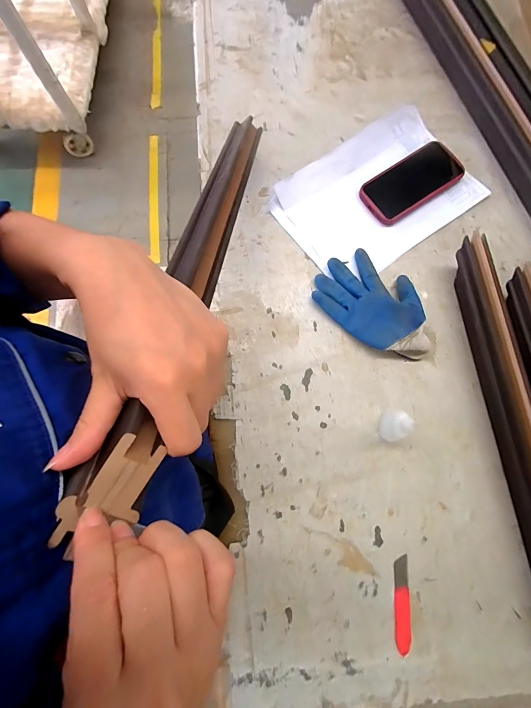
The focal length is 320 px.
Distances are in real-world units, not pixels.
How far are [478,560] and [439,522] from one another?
0.067 metres

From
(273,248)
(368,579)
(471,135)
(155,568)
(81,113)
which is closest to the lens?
(155,568)

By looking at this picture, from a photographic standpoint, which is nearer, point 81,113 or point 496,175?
point 496,175

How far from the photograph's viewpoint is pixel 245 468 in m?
0.426

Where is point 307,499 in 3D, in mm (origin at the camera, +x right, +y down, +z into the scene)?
(56, 196, 425)

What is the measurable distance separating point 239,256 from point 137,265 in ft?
1.098

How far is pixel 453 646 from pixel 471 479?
20.4 cm

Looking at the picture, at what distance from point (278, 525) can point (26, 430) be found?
1.127 feet

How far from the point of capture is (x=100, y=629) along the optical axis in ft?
0.415

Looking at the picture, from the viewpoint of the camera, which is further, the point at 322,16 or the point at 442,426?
the point at 322,16

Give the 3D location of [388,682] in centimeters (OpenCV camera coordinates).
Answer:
(15.1, 40.1, 38.6)

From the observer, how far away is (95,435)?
0.172 m

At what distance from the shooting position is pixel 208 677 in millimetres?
145

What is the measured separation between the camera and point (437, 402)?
0.453 meters

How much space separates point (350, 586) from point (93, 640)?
0.380 meters

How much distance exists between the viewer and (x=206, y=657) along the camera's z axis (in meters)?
0.143

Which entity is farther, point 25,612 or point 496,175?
point 496,175

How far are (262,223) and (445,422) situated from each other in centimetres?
40.9

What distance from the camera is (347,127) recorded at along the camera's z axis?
0.550m

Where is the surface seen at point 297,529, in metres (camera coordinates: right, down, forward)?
(0.043, 0.232, 0.418)

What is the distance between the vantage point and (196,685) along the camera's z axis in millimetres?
139

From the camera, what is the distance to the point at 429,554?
1.353 feet

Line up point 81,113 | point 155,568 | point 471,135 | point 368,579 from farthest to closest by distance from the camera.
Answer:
point 81,113, point 471,135, point 368,579, point 155,568
